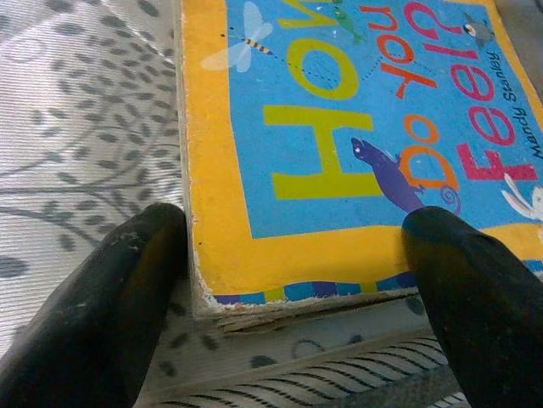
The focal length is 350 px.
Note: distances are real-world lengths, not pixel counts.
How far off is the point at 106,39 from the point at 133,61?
0.49 inches

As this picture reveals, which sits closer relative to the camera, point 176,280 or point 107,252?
point 107,252

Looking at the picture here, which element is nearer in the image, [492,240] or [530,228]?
[492,240]

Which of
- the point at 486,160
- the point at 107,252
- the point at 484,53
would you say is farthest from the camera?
the point at 484,53

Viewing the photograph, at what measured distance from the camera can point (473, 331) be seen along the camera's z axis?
6.8 cm

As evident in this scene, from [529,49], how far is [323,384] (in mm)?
180

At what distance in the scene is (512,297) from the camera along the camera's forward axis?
6.0 cm

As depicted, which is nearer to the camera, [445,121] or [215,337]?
[215,337]

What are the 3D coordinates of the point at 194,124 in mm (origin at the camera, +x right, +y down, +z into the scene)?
(-23, -23, 100)

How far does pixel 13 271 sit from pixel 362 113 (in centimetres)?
11.4

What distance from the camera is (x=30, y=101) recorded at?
104 mm

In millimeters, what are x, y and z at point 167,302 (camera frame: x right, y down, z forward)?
(-26, 24, 83)

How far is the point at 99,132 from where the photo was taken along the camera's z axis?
10.6 centimetres

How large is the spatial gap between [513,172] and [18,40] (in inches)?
7.30

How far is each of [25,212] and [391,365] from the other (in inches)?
4.38

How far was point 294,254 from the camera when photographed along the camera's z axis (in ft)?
0.304

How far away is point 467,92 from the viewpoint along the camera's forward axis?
5.83 inches

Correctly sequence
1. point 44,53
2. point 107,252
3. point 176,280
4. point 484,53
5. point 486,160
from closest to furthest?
point 107,252 < point 176,280 < point 44,53 < point 486,160 < point 484,53

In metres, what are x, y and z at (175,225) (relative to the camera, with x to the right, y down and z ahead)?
(-0.025, 0.005, 0.088)

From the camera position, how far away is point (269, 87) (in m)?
0.113

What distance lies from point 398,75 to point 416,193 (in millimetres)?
53

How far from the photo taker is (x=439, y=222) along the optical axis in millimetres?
85

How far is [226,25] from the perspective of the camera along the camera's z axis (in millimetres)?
117
